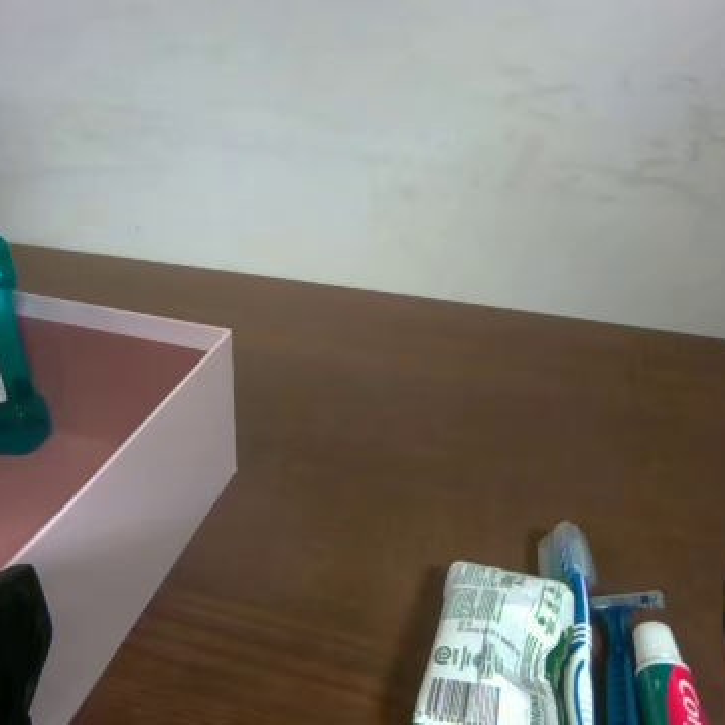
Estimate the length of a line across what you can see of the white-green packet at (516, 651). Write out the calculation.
Real size ~ 5.1 cm
Edge pixels: (436, 642), (562, 657)
Size in the image = sqrt((562 - 436)**2 + (657 - 642)**2) = 127 px
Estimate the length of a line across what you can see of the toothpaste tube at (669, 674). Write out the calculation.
Real size ~ 2.1 cm
Edge pixels: (638, 677), (690, 672)
Size in the image = sqrt((690 - 638)**2 + (677 - 672)**2) = 52 px
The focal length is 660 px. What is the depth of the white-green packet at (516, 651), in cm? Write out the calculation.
Depth = focal length * real size / size in the image = 660 * 5.1 / 127 = 26.5 cm
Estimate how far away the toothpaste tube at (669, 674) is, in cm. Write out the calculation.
Depth = focal length * real size / size in the image = 660 * 2.1 / 52 = 26.7 cm
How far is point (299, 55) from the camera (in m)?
0.550
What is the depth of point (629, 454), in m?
0.429
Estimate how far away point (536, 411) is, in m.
0.465
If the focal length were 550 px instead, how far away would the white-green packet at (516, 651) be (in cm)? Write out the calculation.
Depth = focal length * real size / size in the image = 550 * 5.1 / 127 = 22.1 cm
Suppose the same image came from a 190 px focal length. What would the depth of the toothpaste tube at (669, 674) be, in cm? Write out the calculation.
Depth = focal length * real size / size in the image = 190 * 2.1 / 52 = 7.7 cm
